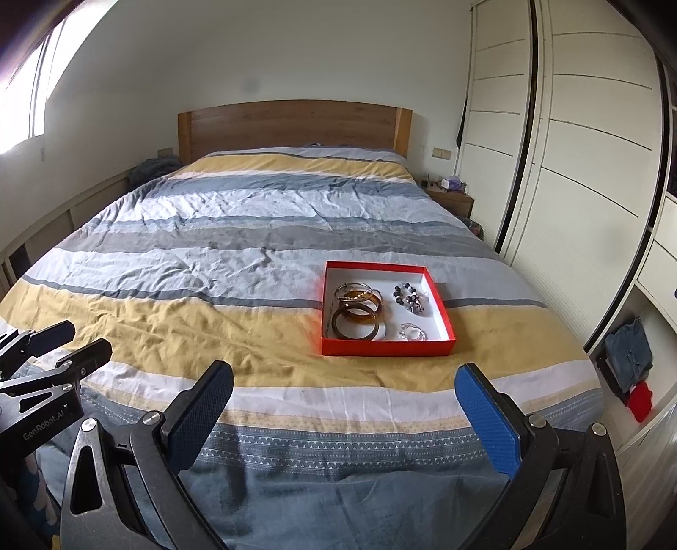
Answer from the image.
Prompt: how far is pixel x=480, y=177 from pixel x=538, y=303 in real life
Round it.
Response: 1.52 m

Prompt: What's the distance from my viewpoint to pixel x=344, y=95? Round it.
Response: 1.59 m

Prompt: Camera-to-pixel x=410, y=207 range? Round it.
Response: 1.00 m

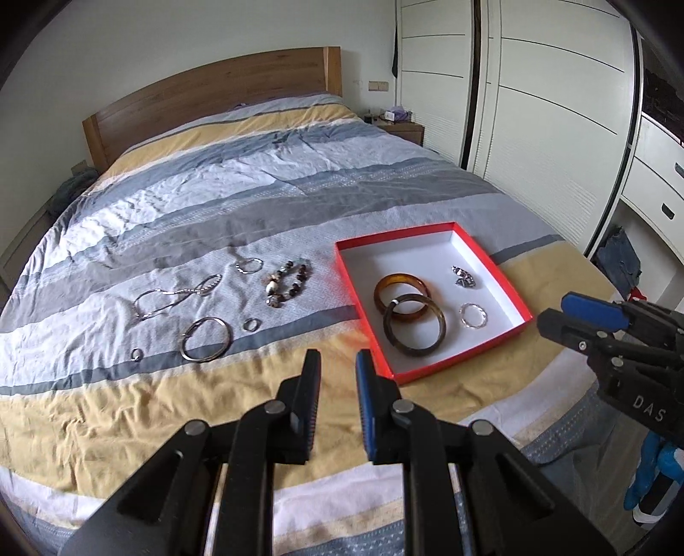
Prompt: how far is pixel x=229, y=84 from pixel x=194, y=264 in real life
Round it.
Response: 1.57 m

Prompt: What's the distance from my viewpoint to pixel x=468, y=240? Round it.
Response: 0.37 m

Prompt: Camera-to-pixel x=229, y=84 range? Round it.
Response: 1.20 m

